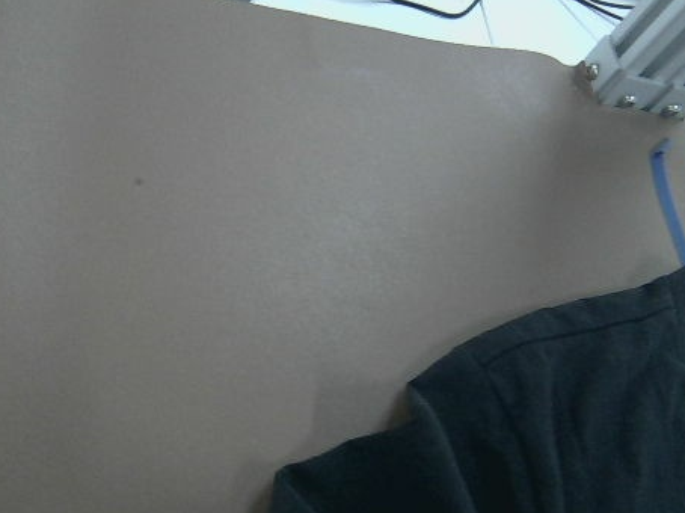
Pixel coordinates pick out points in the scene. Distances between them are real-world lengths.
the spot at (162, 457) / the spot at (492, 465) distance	12.3 cm
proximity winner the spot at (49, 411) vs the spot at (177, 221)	The spot at (49, 411)
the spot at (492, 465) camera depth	26.4 cm
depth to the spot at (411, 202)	32.5 cm
